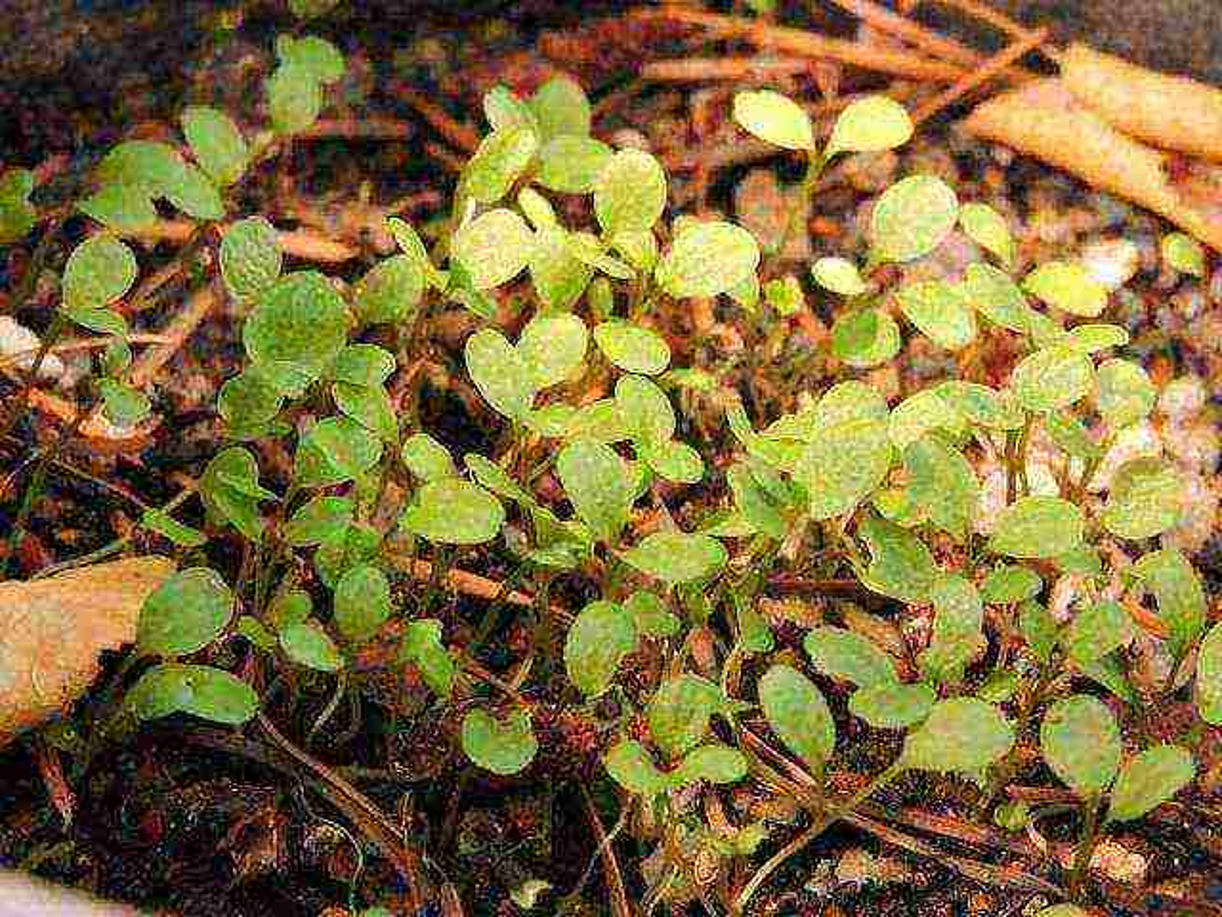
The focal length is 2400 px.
What is the distance between the camera and the round leaf at (799, 715)? [inches] A rough figure will do. Answer in JSON. -> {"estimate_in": 8}
Find which of the thin stem at (814, 833) and the dried stick at (722, 69) lies farther from the camera. Answer in JSON. -> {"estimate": "dried stick"}
